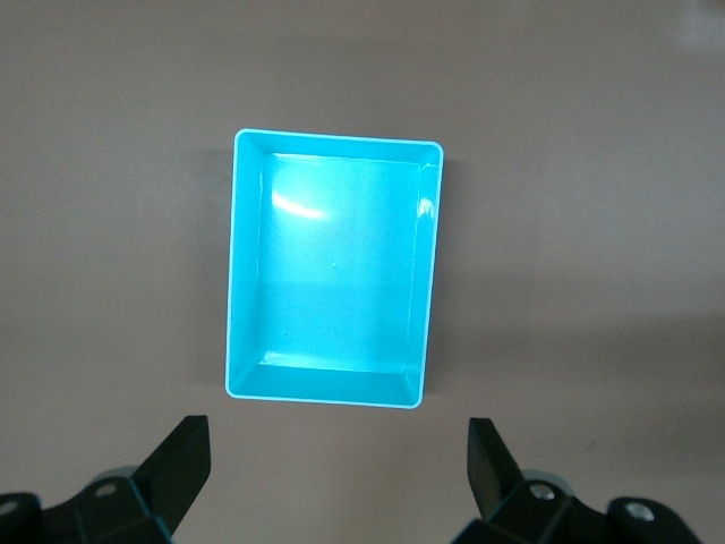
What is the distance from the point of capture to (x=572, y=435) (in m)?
0.654

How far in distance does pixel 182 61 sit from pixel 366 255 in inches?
14.14

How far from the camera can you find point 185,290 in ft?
2.029

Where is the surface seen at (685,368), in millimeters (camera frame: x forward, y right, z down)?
(647, 476, 137)

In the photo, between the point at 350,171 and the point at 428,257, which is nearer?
the point at 428,257

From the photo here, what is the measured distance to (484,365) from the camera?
2.098 feet

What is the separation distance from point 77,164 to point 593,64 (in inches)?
28.33

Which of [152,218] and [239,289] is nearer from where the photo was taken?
[239,289]

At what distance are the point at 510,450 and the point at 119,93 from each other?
0.751 meters

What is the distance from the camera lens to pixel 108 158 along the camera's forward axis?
1.957 feet

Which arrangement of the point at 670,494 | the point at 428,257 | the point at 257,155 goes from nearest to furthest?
the point at 428,257
the point at 257,155
the point at 670,494

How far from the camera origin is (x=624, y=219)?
0.621m

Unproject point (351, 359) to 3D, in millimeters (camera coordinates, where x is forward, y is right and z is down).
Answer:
(635, -21, 120)

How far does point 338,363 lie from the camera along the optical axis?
63.4 centimetres

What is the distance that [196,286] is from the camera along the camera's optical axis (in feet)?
2.028

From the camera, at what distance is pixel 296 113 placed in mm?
596

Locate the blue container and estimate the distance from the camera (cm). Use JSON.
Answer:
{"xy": [244, 272], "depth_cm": 56.1}

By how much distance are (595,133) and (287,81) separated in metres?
0.431
